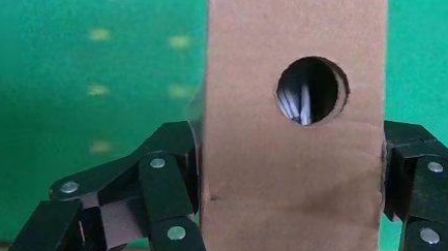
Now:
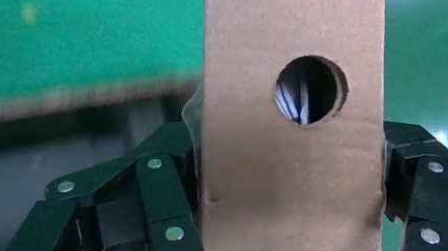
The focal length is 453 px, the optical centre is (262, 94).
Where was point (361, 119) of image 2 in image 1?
moved
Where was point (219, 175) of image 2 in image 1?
moved
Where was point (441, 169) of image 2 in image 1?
on the gripper
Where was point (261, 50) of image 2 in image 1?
moved
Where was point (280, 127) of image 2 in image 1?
moved
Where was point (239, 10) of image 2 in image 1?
moved
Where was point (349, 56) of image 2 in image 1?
moved
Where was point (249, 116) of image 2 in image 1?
moved
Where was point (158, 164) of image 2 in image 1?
on the gripper
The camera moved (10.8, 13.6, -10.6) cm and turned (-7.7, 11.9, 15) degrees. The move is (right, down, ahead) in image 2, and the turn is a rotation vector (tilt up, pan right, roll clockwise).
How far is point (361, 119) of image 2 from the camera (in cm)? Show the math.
In image 1: it moved, so can't triangulate
Estimated depth ≈ 12.5 cm
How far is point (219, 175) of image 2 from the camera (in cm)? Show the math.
In image 1: it moved, so can't triangulate
Estimated depth ≈ 12.2 cm
